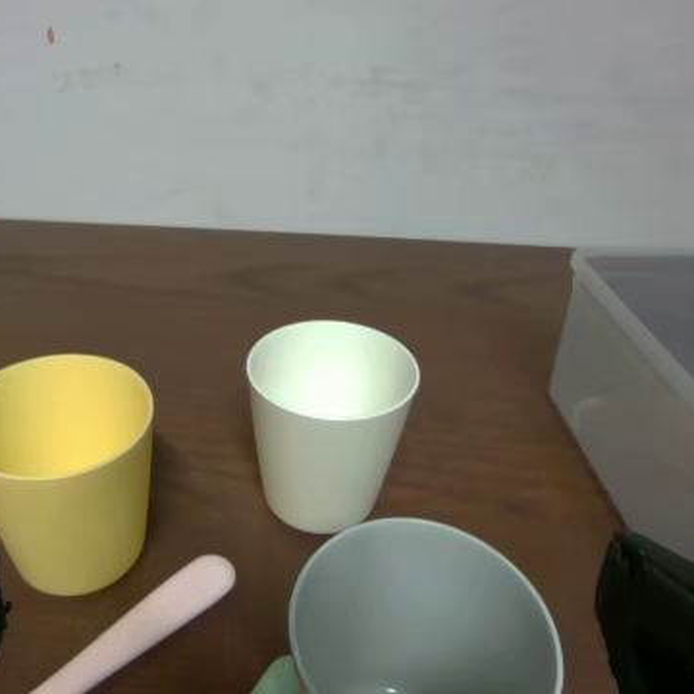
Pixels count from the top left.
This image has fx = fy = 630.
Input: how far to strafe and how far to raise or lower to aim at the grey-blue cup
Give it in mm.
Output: 47 to the right; 109 down
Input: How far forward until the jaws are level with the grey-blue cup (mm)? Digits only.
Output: 85
